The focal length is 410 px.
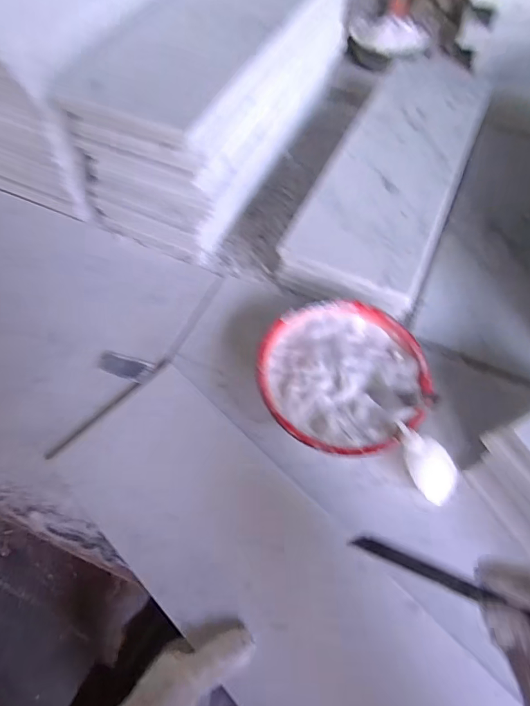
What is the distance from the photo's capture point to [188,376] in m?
0.446

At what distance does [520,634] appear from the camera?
0.638 feet

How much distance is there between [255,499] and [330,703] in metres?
0.161

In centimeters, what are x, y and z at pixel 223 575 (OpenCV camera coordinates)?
(-3.6, 19.2, 35.4)

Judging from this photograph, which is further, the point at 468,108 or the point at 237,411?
the point at 468,108

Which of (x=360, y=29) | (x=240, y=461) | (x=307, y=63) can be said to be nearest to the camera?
(x=240, y=461)

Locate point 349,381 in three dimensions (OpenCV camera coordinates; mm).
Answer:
(84, 28, 408)

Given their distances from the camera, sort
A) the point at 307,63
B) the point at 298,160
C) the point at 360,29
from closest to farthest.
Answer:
the point at 307,63, the point at 298,160, the point at 360,29

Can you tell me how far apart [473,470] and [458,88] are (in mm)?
591

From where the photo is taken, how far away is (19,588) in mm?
1057

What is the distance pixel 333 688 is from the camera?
0.319 metres

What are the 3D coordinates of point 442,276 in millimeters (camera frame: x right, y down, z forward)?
(232, -100, 535)

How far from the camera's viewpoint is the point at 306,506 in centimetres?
38.0

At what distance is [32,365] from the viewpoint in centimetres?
44.9

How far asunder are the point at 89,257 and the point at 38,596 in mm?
978

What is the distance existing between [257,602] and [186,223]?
0.393 meters

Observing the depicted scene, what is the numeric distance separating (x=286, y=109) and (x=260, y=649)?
2.033 ft

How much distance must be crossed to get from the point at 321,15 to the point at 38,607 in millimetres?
1373

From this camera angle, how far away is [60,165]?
0.495 m

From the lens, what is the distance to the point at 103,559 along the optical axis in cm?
37.8

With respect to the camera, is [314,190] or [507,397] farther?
[314,190]

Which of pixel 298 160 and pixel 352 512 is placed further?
pixel 298 160

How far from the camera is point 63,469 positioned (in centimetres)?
39.2
